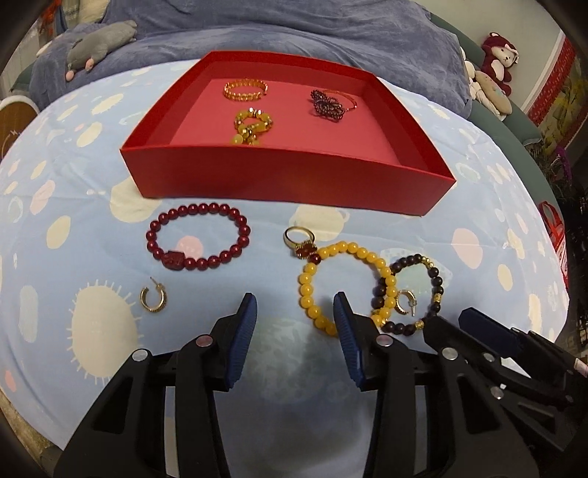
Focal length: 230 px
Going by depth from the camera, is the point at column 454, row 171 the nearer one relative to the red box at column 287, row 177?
No.
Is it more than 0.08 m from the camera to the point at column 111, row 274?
Yes.
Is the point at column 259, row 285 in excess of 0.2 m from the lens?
No.
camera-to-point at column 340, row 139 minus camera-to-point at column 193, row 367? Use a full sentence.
Seen from the camera, the point at column 340, row 139 lies further off than the point at column 193, row 367 by about 0.155 m.
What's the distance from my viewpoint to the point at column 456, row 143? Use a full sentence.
From the lens, the point at column 456, row 143 is about 0.300 m away.
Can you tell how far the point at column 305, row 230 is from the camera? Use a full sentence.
The distance from the camera to the point at column 305, row 230 is 0.153 m.
